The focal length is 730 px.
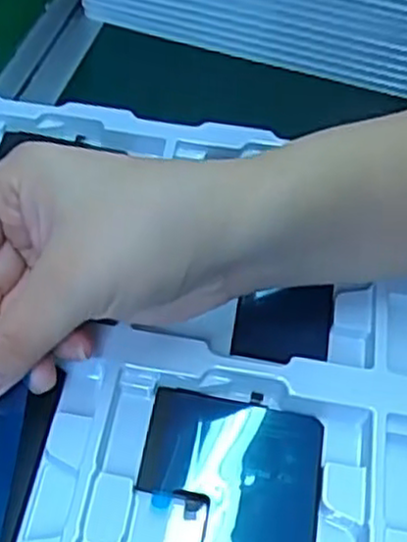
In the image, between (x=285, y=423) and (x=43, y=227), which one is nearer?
(x=43, y=227)

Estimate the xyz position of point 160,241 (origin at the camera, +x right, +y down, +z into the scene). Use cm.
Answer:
(-1.4, -0.9, 24.1)

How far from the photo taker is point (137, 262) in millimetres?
241

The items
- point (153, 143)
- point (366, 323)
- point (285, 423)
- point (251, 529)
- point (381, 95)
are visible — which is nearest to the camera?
point (251, 529)

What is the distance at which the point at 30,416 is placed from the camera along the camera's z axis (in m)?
0.25

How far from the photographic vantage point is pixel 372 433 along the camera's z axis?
0.28 metres

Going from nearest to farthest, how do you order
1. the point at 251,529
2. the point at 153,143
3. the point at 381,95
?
the point at 251,529
the point at 153,143
the point at 381,95

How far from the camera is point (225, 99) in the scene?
49.3cm

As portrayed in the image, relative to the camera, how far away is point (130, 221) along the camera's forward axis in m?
0.24

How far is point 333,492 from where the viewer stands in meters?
0.26

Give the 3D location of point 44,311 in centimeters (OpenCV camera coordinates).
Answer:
(-5.3, 1.3, 23.9)

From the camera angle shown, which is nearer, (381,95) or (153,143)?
(153,143)

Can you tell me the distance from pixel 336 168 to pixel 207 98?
238 mm

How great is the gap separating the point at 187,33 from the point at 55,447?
30.4 cm

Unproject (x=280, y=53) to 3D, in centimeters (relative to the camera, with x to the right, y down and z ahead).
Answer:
(4.4, -12.8, 46.8)

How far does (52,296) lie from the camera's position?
238 mm

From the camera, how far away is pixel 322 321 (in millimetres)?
301

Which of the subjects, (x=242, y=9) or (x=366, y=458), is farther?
(x=242, y=9)

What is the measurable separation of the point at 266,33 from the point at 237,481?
29.7cm

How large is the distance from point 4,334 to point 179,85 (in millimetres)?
295

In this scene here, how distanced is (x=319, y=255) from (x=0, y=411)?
0.427ft

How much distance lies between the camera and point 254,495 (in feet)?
0.84
